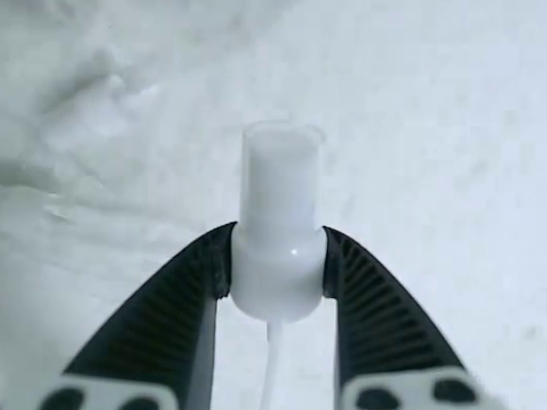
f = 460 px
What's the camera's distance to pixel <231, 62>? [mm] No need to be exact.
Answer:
roughly 214 mm
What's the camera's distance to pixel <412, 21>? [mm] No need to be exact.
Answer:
roughly 207 mm
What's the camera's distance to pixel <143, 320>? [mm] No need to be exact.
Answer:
roughly 99 mm
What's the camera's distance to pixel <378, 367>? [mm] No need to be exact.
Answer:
roughly 86 mm
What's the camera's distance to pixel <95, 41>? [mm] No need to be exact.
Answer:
roughly 205 mm
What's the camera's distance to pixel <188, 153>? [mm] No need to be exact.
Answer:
roughly 225 mm
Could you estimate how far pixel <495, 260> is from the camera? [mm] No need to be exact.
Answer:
roughly 238 mm
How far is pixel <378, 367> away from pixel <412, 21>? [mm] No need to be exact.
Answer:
roughly 171 mm
